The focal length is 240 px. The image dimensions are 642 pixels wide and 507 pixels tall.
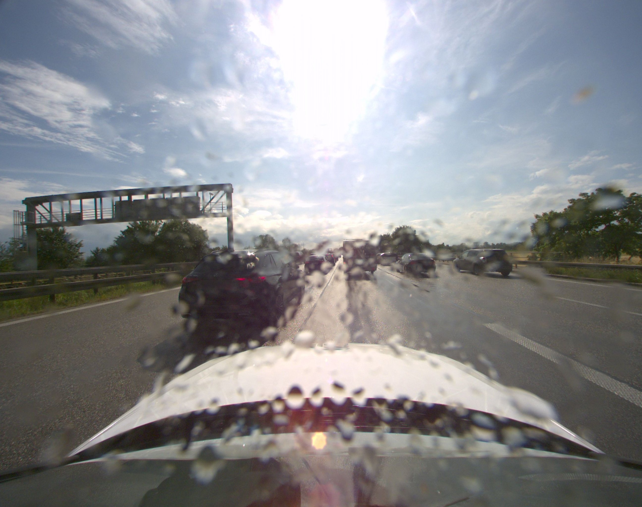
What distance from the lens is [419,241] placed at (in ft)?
216

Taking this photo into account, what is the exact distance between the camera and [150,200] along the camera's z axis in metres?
23.2

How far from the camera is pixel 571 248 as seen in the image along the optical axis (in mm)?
19410

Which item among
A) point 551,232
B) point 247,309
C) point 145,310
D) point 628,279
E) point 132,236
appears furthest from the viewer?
point 132,236

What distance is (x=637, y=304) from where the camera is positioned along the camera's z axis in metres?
6.33

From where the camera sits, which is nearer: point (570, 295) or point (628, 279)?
point (570, 295)

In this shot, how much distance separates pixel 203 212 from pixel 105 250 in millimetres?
72192

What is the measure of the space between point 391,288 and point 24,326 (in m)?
10.6

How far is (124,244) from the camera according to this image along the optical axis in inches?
1510

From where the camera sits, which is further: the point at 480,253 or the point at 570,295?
the point at 480,253

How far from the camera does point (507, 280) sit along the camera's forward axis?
11689 millimetres

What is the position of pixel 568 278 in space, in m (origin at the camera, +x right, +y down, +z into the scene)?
(12.36, 1.32, 12.23)

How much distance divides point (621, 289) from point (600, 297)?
2939 millimetres

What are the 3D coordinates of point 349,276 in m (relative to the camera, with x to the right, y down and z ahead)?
(1.56, 1.57, 15.31)

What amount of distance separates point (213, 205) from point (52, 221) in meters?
15.7

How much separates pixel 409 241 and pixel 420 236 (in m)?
4.47

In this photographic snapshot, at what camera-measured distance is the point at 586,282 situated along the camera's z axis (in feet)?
35.4

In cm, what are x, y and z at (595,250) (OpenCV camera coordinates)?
(2299, -15, 2044)

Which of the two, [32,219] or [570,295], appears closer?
[570,295]

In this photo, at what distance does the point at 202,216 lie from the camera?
2182 centimetres

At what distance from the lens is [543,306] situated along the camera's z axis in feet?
20.7

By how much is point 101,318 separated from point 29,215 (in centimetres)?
2929

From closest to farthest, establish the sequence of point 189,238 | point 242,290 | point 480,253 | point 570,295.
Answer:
point 242,290 < point 570,295 < point 480,253 < point 189,238
